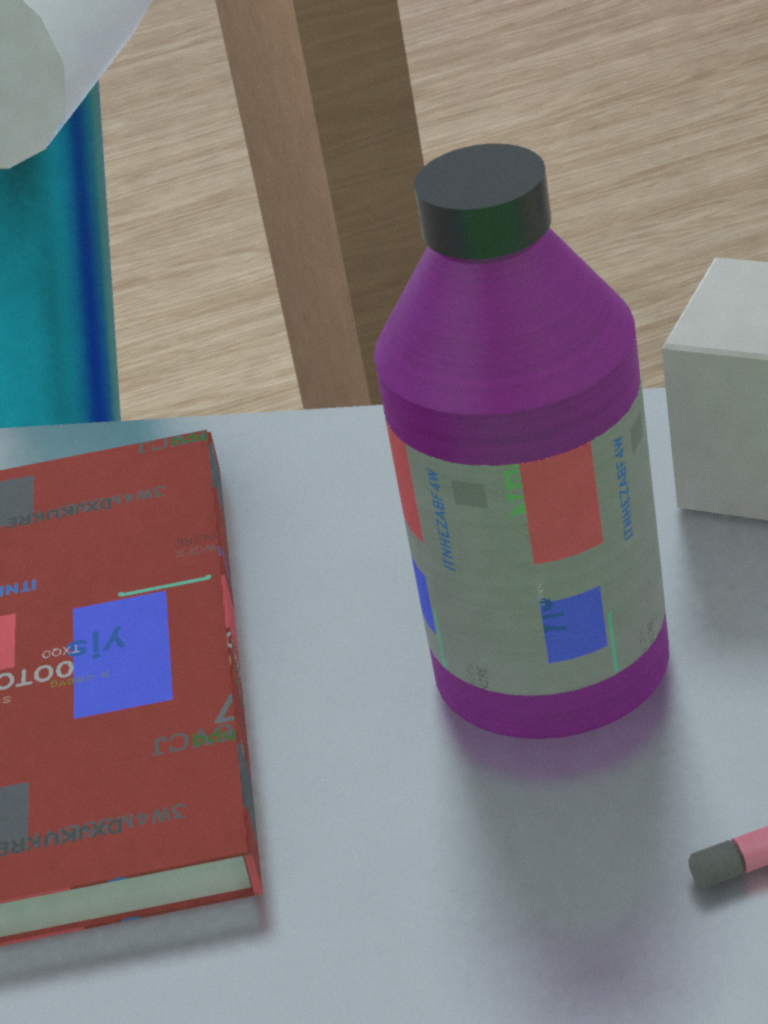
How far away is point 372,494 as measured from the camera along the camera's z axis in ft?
2.194

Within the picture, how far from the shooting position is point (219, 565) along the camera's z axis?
628 millimetres

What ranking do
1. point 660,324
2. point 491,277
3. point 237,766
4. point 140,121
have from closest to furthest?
1. point 491,277
2. point 237,766
3. point 660,324
4. point 140,121

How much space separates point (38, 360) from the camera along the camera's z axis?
76.1cm

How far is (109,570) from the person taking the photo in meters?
0.634

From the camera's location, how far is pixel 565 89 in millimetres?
3161

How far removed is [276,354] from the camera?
272.5 centimetres

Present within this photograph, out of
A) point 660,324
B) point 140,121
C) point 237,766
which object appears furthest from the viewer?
point 140,121

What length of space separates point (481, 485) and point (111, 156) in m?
2.766

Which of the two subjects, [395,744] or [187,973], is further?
[395,744]

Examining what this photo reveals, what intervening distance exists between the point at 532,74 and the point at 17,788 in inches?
108.36

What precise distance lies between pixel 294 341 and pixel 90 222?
1.576 m

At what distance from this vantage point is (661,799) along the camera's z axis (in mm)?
550

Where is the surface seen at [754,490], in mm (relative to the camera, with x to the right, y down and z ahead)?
(102, -6, 623)

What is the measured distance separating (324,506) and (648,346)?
77.99 inches

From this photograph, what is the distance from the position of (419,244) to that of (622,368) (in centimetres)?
138.2

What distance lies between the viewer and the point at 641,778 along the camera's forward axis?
1.826ft

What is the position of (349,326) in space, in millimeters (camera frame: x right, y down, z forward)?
(-30, -160, 1950)

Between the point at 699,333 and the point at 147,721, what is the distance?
0.590 feet

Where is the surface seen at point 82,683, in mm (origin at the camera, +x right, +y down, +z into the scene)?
(-80, 45, 596)

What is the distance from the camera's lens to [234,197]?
10.039ft

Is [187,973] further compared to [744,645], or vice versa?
[744,645]

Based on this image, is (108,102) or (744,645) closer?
(744,645)
